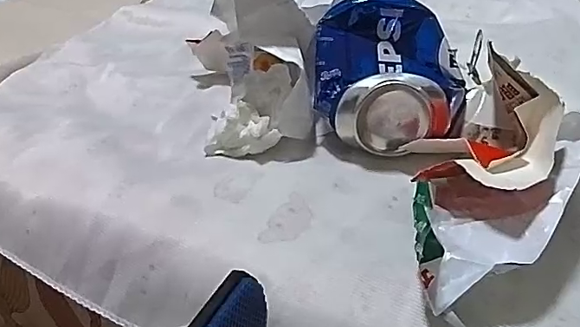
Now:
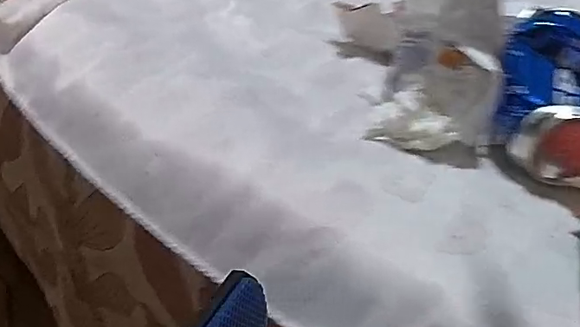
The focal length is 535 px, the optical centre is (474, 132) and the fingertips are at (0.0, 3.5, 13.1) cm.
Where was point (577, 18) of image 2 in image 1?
out of view
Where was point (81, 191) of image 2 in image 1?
out of view
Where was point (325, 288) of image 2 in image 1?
[167, 296]
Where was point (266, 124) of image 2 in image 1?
[121, 163]
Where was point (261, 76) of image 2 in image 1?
[128, 124]
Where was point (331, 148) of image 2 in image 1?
[174, 171]
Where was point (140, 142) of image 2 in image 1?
[22, 205]
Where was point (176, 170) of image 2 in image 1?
[48, 221]
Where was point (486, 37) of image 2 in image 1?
[295, 32]
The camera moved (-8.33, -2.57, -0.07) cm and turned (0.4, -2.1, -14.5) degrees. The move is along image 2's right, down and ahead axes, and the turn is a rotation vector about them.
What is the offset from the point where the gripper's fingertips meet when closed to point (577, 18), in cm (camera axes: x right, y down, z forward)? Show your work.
Same point in image 1: out of view, so can't triangulate
Depth ≈ 32.5 cm
Right of the camera ≈ 6.5 cm
Down from the camera ≈ -7.1 cm
From the fingertips = (right, down, depth) − fingertips = (6.5, -7.1, 32.5) − (0.0, 3.5, 13.1) = (6.5, -10.6, 19.4) cm
Would the fingertips close on that exact spot? no
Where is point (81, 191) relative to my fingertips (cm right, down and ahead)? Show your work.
Same point in image 1: out of view, so can't triangulate
Depth ≈ 22.9 cm
Right of the camera ≈ -21.1 cm
Down from the camera ≈ 3.2 cm
From the fingertips = (right, down, depth) − fingertips = (-21.1, 3.2, 22.9) − (0.0, 3.5, 13.1) = (-21.1, -0.3, 9.8) cm
Would the fingertips close on that exact spot? no
